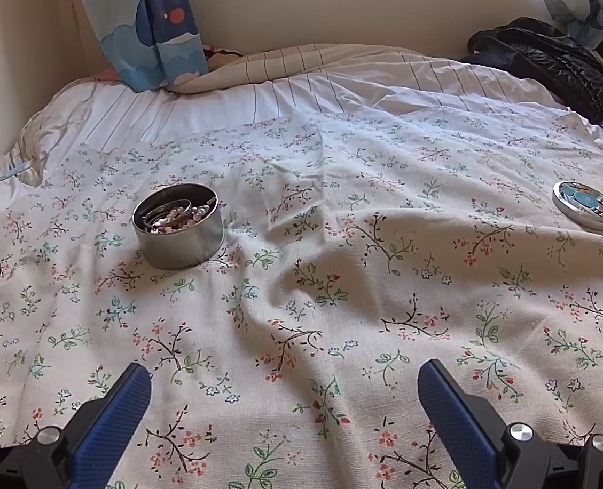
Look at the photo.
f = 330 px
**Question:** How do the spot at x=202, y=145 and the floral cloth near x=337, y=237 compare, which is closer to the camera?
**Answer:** floral cloth near x=337, y=237

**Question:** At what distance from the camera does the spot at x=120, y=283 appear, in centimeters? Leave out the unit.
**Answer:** 30.5

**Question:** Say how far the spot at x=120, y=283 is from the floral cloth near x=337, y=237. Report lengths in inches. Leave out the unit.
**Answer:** 8.8

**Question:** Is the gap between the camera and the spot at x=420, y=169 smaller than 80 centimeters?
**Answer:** Yes.

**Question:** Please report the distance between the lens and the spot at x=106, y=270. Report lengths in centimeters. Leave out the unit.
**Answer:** 31.5

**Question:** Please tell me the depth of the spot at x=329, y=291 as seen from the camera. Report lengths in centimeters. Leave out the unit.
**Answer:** 26.8

